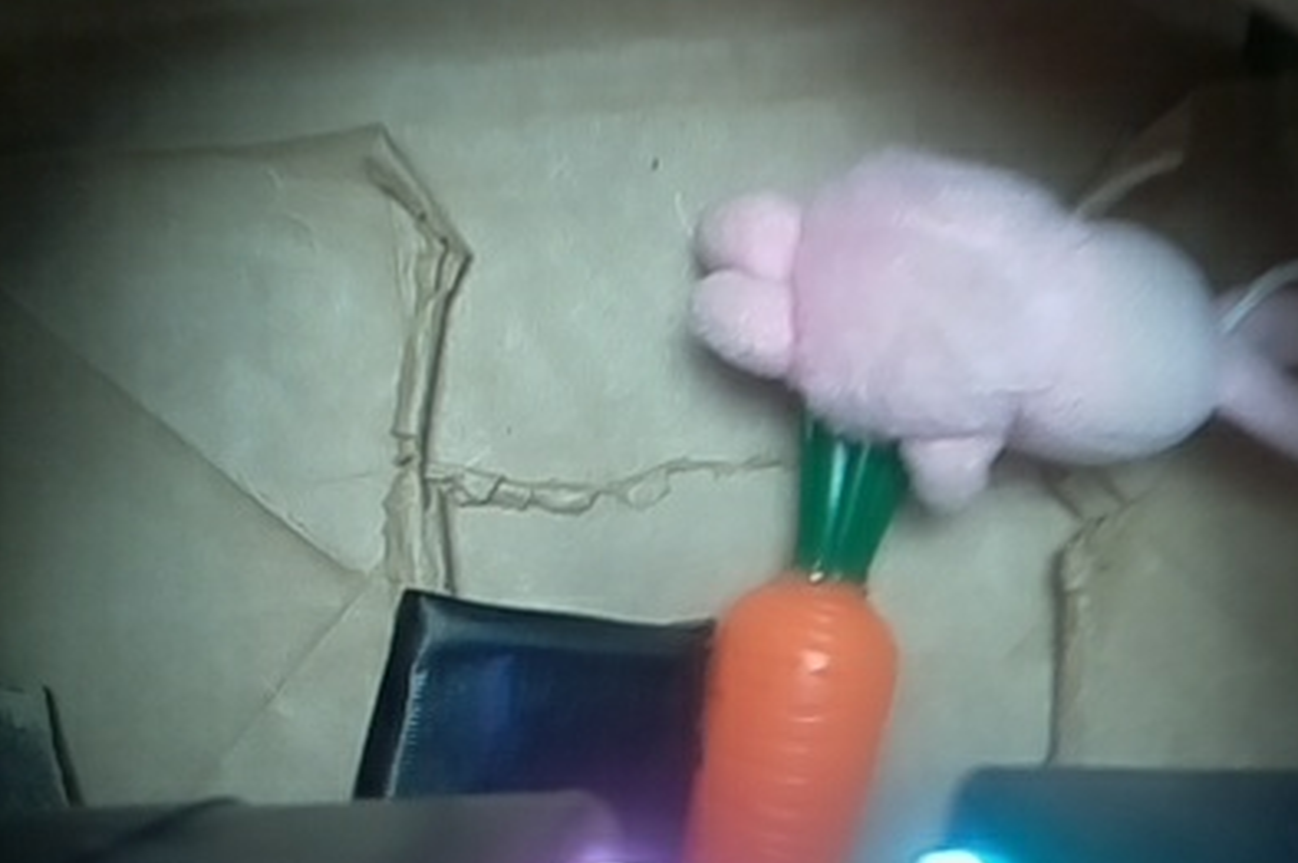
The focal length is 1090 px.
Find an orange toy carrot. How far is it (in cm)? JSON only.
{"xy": [802, 653], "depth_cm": 16.4}
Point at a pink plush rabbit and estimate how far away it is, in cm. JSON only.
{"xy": [940, 314], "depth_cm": 15.3}
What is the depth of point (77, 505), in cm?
16.9
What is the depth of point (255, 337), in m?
0.172
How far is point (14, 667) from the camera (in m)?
0.167
